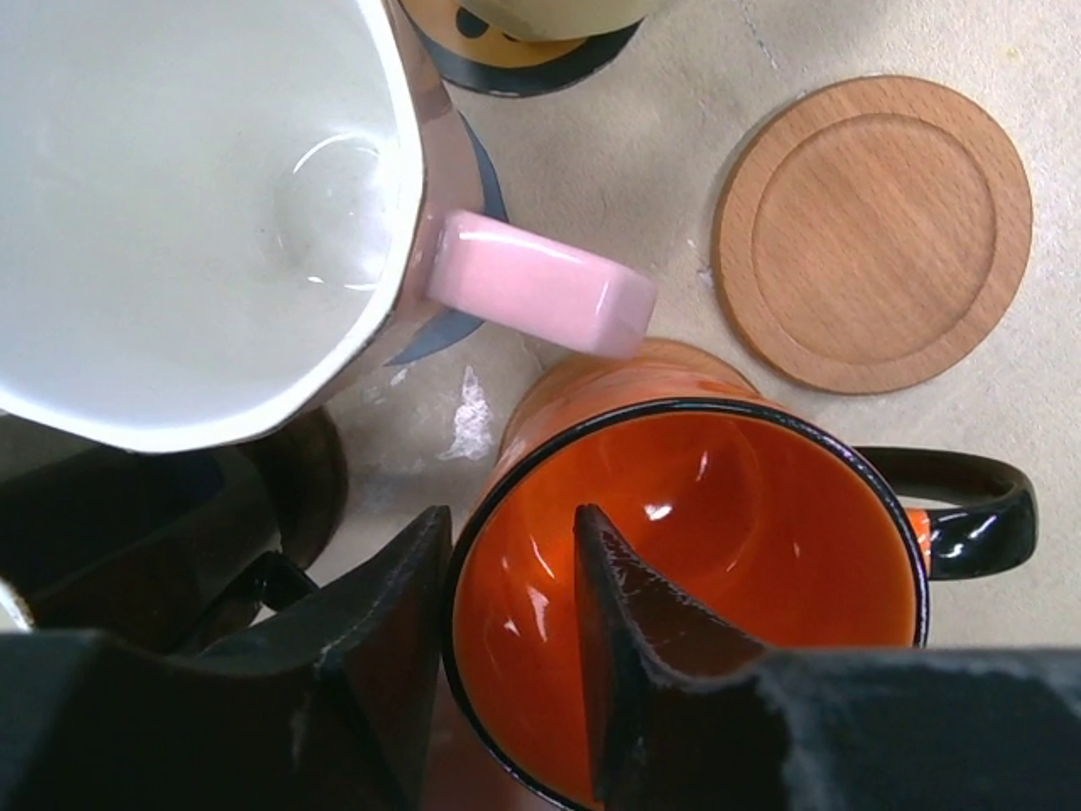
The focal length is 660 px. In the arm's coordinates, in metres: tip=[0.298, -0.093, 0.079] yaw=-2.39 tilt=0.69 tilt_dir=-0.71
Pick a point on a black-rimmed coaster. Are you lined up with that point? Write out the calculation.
Black-rimmed coaster: pixel (478, 58)
Spot straight below the gripper: (512, 521)
Error right in the picture: about -0.017 m
Error up in the picture: about 0.120 m
Picture right, in the arm's axes = (cos(yaw), sin(yaw)) = (cos(-2.39), sin(-2.39)) = (-0.731, -0.683)
Picture up, in the arm's axes = (-sin(yaw), cos(yaw)) = (0.683, -0.731)
Move = error right * picture right + error up * picture up = -0.017 * (-0.731, -0.683) + 0.120 * (0.683, -0.731) = (0.094, -0.076) m
New position = tip + move = (0.298, -0.093) + (0.094, -0.076) = (0.392, -0.169) m
Distance to move = sqrt(0.094^2 + (-0.076)^2) = 0.121 m
Lined up (within 0.02 m)? 0.121 >= 0.02, so no
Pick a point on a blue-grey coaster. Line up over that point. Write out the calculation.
Blue-grey coaster: pixel (448, 328)
Spot straight below the gripper: (512, 521)
Error right in the picture: about -0.027 m
Error up in the picture: about 0.042 m
Picture right, in the arm's axes = (cos(yaw), sin(yaw)) = (cos(-2.39), sin(-2.39)) = (-0.731, -0.683)
Picture up, in the arm's axes = (-sin(yaw), cos(yaw)) = (0.683, -0.731)
Move = error right * picture right + error up * picture up = -0.027 * (-0.731, -0.683) + 0.042 * (0.683, -0.731) = (0.048, -0.012) m
New position = tip + move = (0.298, -0.093) + (0.048, -0.012) = (0.346, -0.105) m
Distance to move = sqrt(0.048^2 + (-0.012)^2) = 0.049 m
Lined up before the move (within 0.02 m)? 0.049 >= 0.02, so no
